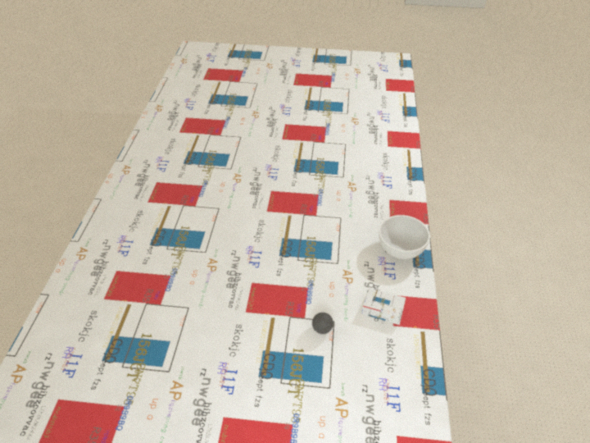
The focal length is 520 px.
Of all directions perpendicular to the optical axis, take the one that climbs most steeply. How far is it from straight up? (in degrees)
45 degrees
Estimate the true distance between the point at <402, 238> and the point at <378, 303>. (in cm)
20.6 centimeters
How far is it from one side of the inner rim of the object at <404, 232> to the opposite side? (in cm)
10.5 centimeters
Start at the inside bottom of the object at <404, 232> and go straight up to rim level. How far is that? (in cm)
5.3 centimeters
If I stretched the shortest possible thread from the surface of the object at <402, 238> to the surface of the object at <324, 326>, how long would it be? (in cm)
20.7 centimeters
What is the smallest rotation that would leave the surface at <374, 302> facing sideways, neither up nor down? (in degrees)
70 degrees
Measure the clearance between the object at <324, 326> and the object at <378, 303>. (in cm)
6.8 centimeters
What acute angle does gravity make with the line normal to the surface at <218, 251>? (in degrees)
0 degrees
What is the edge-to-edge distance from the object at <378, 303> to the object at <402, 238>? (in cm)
8.4 centimeters
